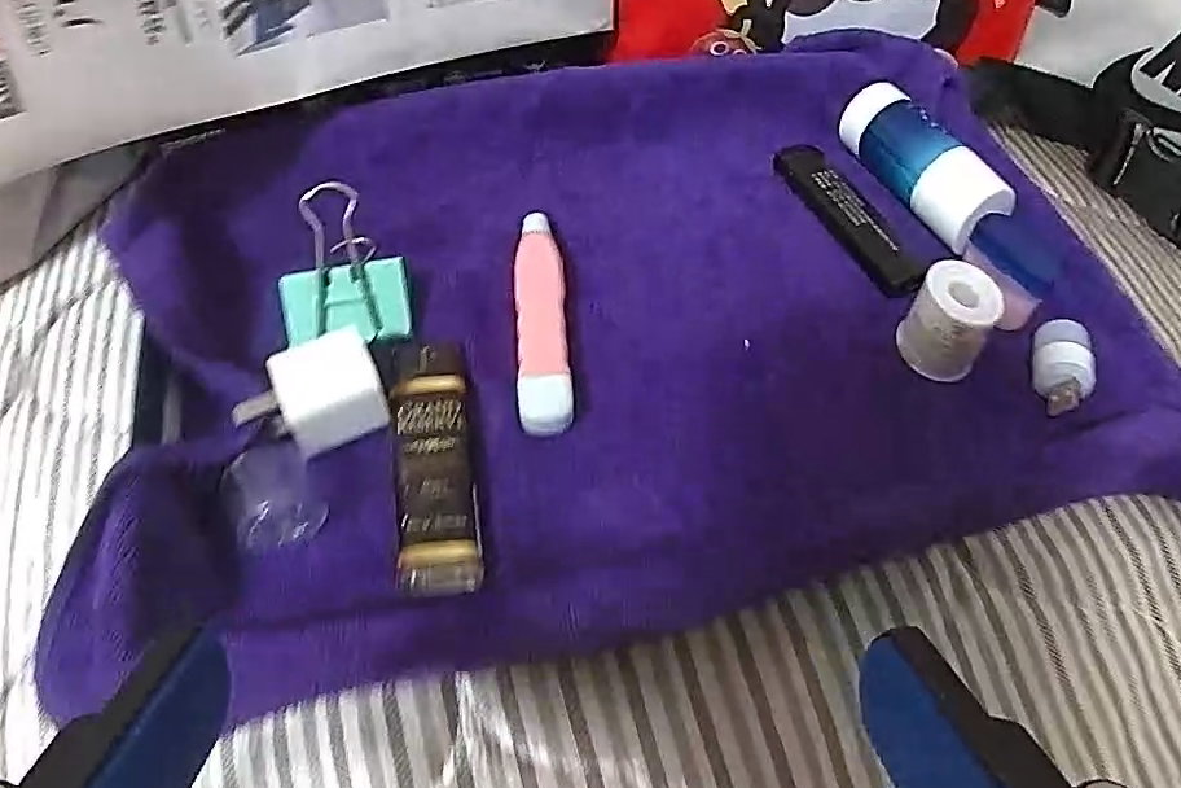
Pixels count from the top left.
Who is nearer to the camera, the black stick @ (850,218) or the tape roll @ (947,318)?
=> The tape roll.
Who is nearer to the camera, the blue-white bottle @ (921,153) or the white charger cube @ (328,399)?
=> The white charger cube.
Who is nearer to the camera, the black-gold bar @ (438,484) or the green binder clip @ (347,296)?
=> The black-gold bar.
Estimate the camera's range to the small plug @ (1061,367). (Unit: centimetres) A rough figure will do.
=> I'd say 23 centimetres.
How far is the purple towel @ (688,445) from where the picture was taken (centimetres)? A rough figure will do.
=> I'd say 24 centimetres.
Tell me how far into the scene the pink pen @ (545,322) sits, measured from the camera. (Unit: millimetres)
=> The camera is 248 millimetres from the pink pen @ (545,322).
